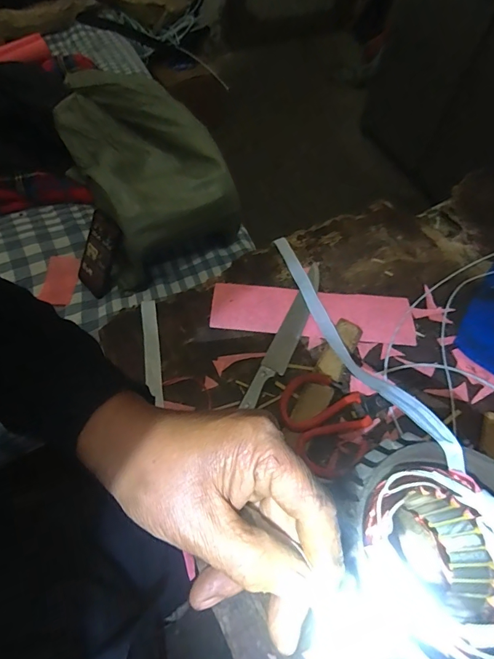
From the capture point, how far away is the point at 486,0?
1.104 metres

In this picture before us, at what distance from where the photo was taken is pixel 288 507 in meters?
0.206

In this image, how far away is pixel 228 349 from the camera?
1.719 ft

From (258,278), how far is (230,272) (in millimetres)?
42

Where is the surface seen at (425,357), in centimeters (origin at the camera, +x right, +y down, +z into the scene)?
(22.6, 3.3, 53.5)

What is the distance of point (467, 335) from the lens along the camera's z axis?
553 mm

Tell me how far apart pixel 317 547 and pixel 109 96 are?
90.3 centimetres

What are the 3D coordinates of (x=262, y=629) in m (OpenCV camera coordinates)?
(0.013, 0.271, 0.394)

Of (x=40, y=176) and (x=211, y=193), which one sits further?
(x=40, y=176)

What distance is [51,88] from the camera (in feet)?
2.740

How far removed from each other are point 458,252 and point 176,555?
579mm

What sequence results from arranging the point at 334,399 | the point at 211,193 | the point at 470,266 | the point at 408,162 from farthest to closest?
the point at 408,162, the point at 211,193, the point at 470,266, the point at 334,399

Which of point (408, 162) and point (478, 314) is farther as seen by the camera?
point (408, 162)

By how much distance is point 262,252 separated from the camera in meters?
0.601

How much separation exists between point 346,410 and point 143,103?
705 millimetres

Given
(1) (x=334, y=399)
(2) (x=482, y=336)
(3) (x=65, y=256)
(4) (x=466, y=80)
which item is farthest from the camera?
(4) (x=466, y=80)

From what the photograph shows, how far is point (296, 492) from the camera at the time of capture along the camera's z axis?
0.671 ft

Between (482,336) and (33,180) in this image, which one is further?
(33,180)

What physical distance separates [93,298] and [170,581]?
50.7 cm

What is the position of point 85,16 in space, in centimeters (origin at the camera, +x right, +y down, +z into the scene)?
(-58.1, -113.2, 132.9)

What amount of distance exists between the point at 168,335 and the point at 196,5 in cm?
179.5

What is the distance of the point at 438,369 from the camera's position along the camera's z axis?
1.733 ft

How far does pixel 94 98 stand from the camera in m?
0.810
